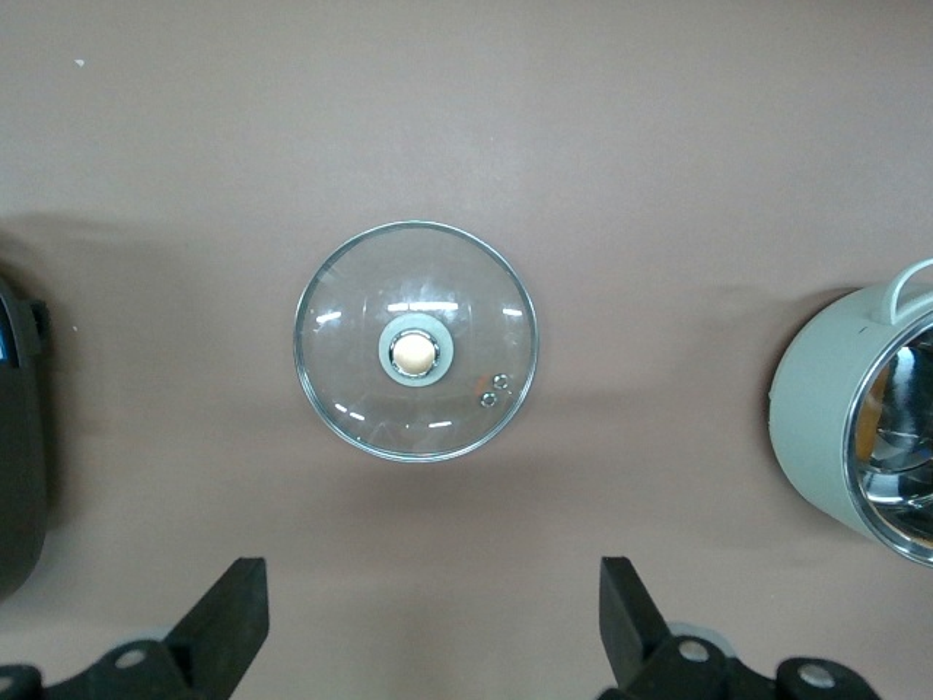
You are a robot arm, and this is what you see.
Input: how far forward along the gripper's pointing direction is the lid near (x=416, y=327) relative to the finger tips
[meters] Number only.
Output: 0.375
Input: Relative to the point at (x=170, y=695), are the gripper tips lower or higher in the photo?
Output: higher
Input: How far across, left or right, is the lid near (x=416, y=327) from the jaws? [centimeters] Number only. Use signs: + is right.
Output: -4.2
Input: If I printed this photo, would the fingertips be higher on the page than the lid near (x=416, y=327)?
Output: no
